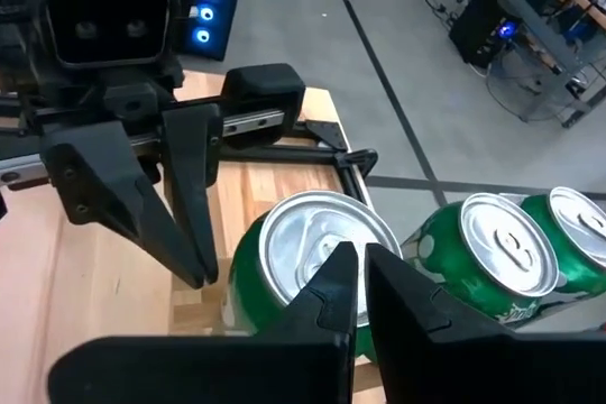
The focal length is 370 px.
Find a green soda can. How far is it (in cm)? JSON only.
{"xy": [594, 250], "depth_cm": 18.9}
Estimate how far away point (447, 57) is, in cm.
302.9
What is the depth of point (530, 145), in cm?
265.7
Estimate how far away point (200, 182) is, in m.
0.17
